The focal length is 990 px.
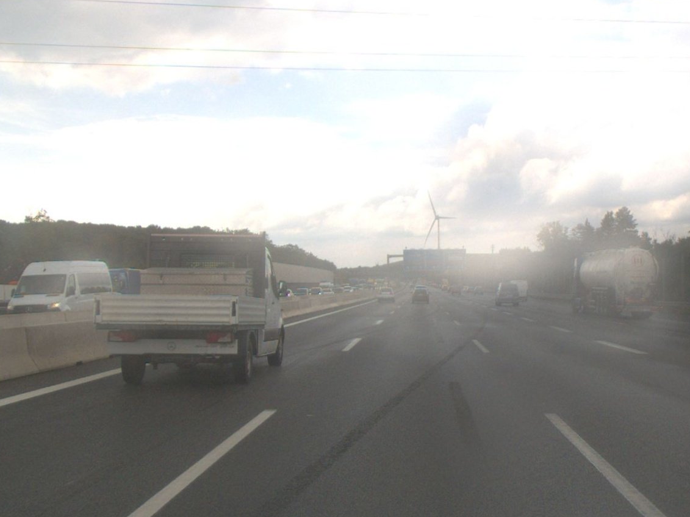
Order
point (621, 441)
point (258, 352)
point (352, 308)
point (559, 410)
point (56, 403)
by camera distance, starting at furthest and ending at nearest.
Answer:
point (352, 308), point (258, 352), point (56, 403), point (559, 410), point (621, 441)

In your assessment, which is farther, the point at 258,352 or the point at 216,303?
the point at 258,352

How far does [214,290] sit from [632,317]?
135 feet

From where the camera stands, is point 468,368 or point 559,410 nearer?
point 559,410

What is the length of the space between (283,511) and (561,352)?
59.5 feet

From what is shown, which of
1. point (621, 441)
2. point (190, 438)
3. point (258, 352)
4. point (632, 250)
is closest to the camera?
point (621, 441)

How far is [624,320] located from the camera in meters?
51.8

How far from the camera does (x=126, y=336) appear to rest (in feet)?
42.7

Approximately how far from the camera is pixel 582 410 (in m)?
12.1

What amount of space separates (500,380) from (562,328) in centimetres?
2208

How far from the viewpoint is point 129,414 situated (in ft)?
42.6

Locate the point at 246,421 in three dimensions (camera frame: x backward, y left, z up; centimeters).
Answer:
(-1131, 111, -177)

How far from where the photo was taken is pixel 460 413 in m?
12.4

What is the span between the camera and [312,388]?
1506 centimetres

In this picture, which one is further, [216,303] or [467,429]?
[216,303]

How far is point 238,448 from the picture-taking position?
31.8 ft

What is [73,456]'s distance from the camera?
9.19m

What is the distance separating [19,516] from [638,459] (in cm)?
520

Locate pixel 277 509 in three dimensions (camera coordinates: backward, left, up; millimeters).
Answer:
(-6952, 470, -1682)

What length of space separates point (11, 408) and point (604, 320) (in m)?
40.7

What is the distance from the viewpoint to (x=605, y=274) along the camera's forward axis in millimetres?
55591

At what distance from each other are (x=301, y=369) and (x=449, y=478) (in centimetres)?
1076

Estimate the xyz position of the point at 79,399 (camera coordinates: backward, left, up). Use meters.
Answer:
(-13.74, 3.59, -1.83)
